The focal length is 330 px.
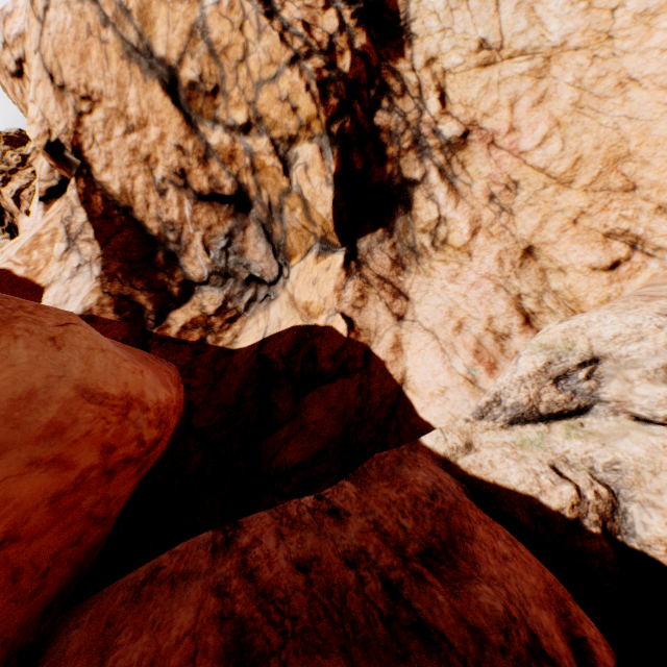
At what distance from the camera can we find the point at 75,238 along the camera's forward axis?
1330cm

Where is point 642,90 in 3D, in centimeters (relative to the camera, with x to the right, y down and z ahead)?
(896, -706, 967)

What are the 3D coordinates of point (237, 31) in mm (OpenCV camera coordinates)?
(-3058, -9570, 10578)

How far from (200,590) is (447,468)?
15.0 ft

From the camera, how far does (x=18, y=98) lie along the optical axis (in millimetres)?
16594

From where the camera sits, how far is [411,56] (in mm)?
11547

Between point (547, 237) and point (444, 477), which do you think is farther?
point (547, 237)

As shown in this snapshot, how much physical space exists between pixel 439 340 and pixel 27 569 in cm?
894

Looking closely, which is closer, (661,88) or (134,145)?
(661,88)

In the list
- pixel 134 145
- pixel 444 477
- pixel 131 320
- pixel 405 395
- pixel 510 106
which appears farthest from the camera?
pixel 134 145

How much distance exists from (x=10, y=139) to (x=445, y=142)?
189 ft

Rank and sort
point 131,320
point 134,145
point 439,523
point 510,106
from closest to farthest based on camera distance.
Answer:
point 439,523 → point 510,106 → point 131,320 → point 134,145

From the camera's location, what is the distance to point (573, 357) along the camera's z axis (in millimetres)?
6488

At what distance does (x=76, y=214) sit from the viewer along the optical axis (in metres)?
13.5

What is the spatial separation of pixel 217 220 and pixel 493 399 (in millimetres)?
12137

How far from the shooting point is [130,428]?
5484 millimetres

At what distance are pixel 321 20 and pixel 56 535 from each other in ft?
47.1

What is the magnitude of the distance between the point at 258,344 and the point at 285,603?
9200 mm

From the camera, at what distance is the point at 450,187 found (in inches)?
436

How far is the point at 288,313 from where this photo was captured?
41.6 feet

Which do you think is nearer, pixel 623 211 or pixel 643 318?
pixel 643 318

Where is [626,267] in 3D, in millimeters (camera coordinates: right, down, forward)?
(8013, -1808, 9109)

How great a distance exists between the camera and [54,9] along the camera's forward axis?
12586 mm
